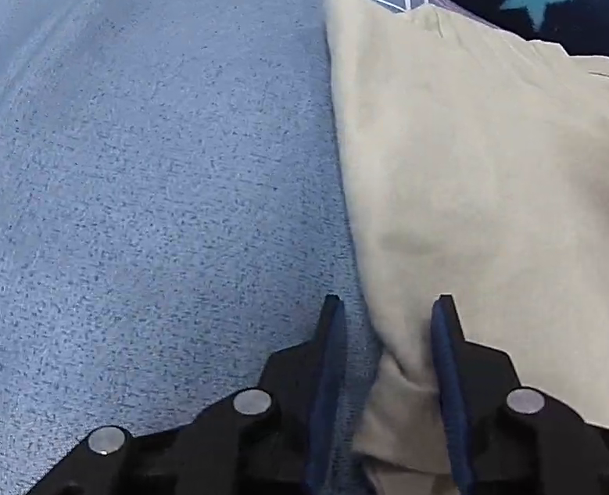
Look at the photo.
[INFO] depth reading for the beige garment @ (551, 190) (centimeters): 16
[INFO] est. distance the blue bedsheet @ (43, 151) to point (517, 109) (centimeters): 17
